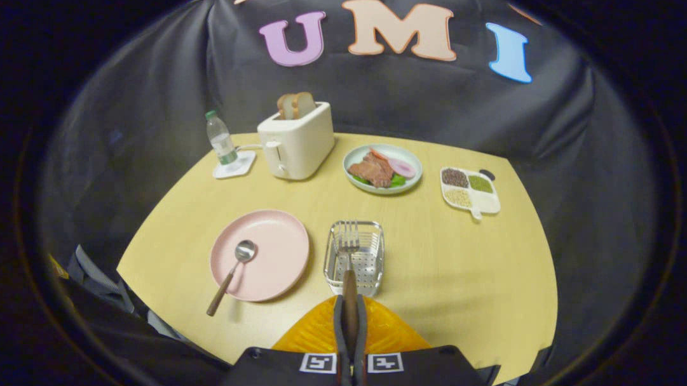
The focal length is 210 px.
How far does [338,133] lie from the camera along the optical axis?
76.0cm

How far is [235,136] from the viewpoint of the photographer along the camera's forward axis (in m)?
0.852

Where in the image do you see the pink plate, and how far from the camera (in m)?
(261, 254), 0.374 m

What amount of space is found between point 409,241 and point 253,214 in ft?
1.101

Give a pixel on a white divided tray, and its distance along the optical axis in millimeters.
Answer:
[470, 191], 449 millimeters

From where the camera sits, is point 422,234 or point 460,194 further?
point 460,194

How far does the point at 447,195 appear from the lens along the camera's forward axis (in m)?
0.445

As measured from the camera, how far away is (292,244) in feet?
1.266

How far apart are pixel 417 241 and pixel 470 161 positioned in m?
0.412

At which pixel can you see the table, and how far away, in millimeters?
[450, 264], 332 millimeters

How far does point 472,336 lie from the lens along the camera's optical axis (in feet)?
0.696

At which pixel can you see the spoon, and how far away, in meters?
[232,275], 0.317 meters

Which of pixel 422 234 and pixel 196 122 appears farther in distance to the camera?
pixel 196 122

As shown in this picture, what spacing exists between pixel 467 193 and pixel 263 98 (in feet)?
2.877

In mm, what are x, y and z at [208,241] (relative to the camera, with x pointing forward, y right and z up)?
(405, -321, -120)

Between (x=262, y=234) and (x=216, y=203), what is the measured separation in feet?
0.729

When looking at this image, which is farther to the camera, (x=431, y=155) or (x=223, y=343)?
(x=431, y=155)

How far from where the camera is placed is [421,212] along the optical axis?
437mm

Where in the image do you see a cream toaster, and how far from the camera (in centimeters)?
(296,141), 45.2 centimeters

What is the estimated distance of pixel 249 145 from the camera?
714 millimetres

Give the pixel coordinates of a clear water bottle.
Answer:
(222, 141)

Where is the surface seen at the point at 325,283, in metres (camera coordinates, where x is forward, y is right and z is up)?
(0.327, -0.034, -0.178)

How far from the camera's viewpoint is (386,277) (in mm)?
326
